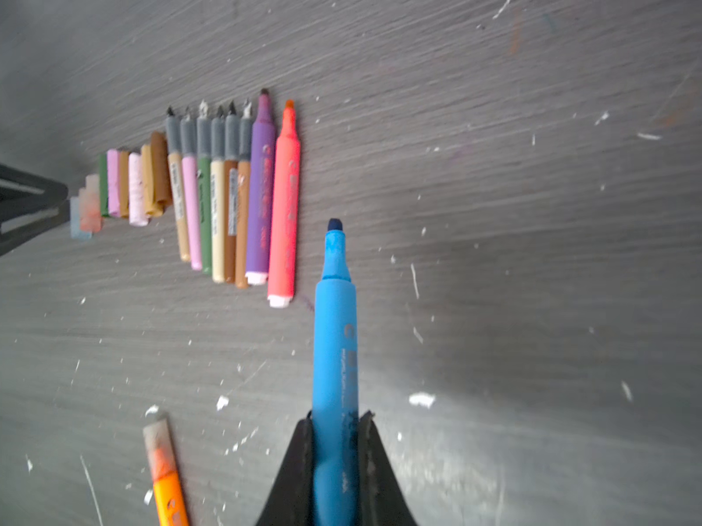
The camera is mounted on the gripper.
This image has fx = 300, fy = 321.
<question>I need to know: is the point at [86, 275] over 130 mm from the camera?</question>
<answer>yep</answer>
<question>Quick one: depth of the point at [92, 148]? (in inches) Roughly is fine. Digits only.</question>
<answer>11</answer>
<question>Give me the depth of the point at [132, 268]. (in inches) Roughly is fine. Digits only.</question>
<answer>10</answer>
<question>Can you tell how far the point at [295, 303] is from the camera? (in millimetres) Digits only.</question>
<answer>185</answer>
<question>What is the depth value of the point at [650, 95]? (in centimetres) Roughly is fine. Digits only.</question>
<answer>13</answer>
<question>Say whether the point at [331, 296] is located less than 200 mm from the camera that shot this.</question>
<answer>yep</answer>
